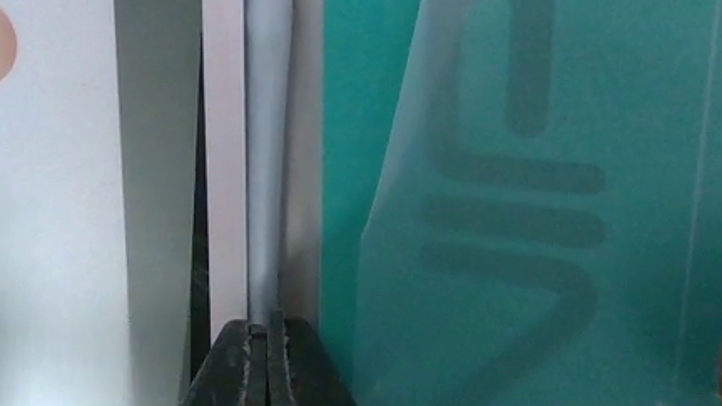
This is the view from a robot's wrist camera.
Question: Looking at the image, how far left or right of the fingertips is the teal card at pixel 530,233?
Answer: right 3.1 cm

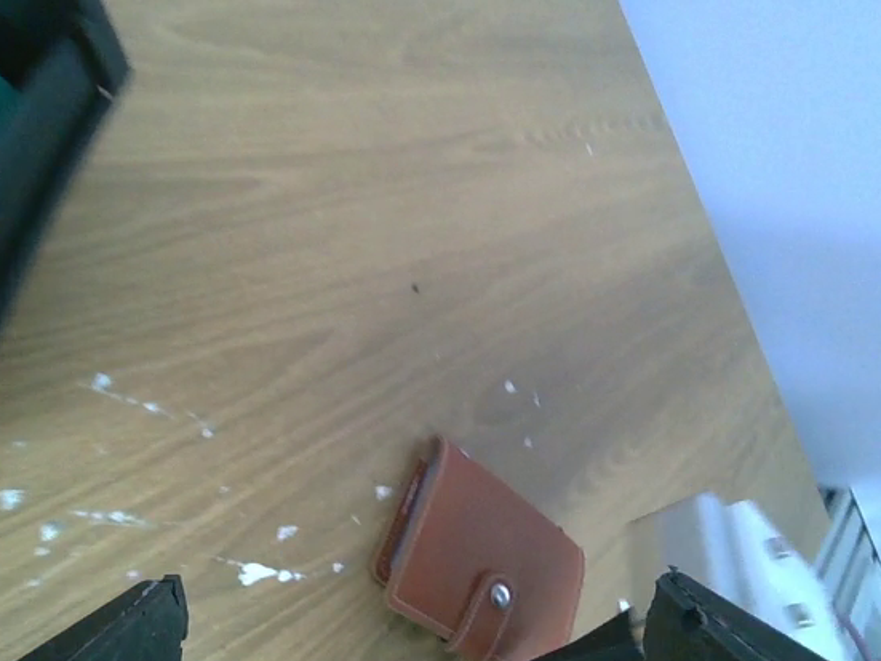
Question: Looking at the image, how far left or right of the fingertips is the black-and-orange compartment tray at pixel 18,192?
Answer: left 11.0 cm

